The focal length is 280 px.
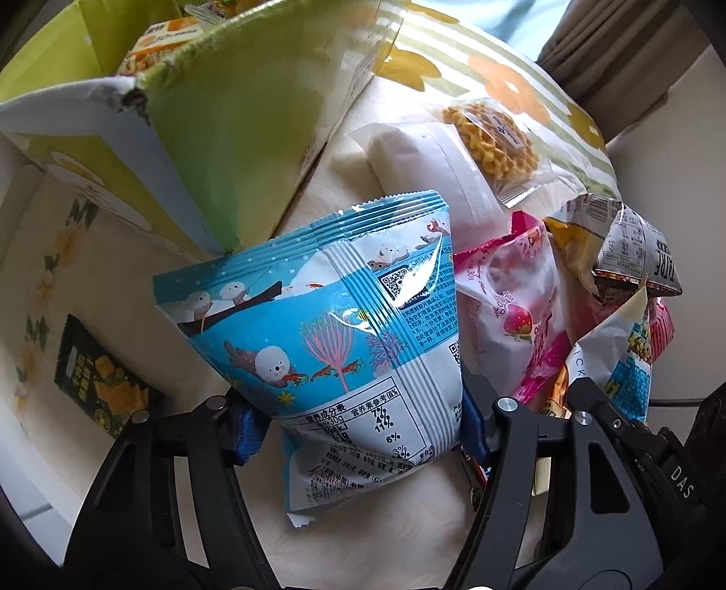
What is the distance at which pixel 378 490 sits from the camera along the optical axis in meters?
0.110

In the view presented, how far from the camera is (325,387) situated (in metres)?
0.068

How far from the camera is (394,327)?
7.4 cm

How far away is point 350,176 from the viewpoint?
0.156 m

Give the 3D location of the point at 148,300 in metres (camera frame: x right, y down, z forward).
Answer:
(-0.110, 0.011, 0.112)

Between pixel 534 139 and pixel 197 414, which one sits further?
pixel 534 139

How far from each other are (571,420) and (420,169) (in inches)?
4.91

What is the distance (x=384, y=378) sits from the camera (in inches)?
2.76

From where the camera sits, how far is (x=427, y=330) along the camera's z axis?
0.247 feet

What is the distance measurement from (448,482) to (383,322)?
11.6cm

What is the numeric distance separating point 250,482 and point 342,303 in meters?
0.105

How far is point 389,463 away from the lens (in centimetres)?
6.9

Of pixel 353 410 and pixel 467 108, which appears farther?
pixel 467 108

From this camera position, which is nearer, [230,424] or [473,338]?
[230,424]

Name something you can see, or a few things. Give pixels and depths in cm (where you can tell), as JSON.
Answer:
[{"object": "flowered pillow", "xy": [498, 72], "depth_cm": 56.7}, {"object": "green cardboard box", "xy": [236, 136]}, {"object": "white pack", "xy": [431, 168], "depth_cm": 12.8}, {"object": "small dark packet", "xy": [95, 376]}, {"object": "orange snack pack", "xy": [159, 46]}, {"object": "waffle pack", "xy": [490, 136], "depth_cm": 16.1}]

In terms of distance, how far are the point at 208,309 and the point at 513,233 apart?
142mm

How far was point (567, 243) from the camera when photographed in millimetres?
172

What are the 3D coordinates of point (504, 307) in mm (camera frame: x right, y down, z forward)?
(64, 13, 116)
